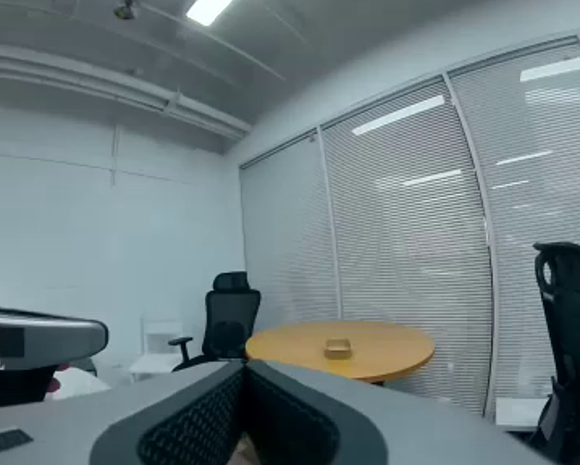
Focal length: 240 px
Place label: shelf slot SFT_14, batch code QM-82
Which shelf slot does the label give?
SFT_14

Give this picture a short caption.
Office room with glass partitions

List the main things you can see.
A round table with a small tan object on it, black office chairs, glass panels with blinds, a grey surface, ceiling pipes and a ceiling light.

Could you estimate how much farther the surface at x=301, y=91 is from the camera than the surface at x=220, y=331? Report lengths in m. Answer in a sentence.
Relative to the camera, the surface at x=301, y=91 is deeper than the surface at x=220, y=331 by 0.36 meters.

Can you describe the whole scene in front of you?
You are looking across a grey surface into an office-like room with white walls and exposed pipes near the ceiling. A round wooden-topped table stands by tall glass panels with blinds, with black chairs on either side. Dark gripper fingers show at the bottom of the view.

